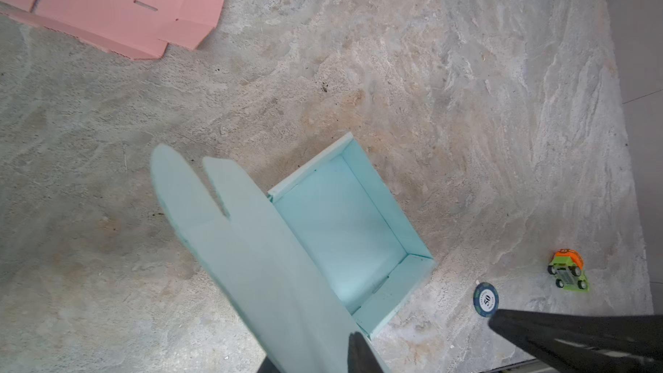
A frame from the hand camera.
Which direction, left or right, would you tug the toy car to get it farther from the middle of the image?
Answer:
right
Which direction, left or right, do you sweep the toy car to get it closer to the gripper, as the camera sees it?
Answer:
left
If the camera pans right, will the poker chip at pixel (486, 299) drift toward the middle of the frame?
Answer:
yes
Quick one, camera's view: which side of the poker chip at pixel (486, 299) is farther from the gripper, right or left?
Answer:
right
